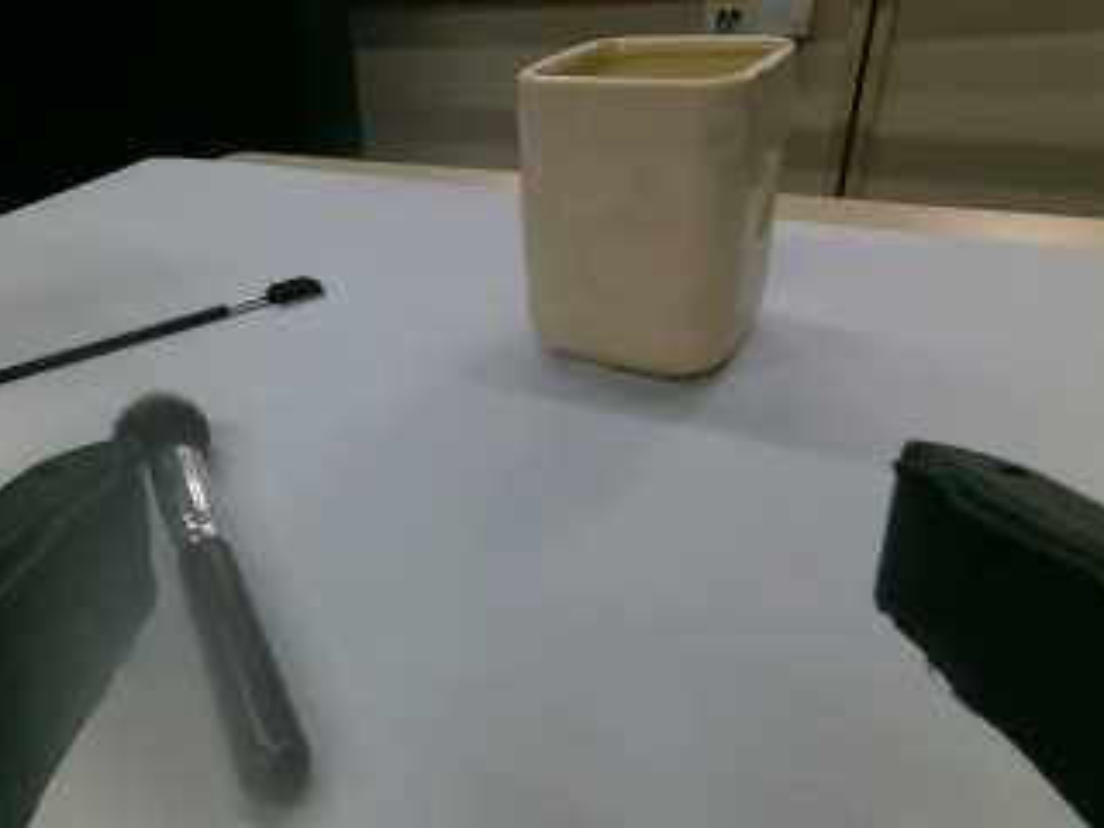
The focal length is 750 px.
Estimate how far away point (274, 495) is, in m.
0.26
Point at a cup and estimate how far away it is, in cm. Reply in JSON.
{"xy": [650, 112], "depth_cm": 23.2}
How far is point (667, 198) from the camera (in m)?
0.24
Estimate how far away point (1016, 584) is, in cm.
7.0
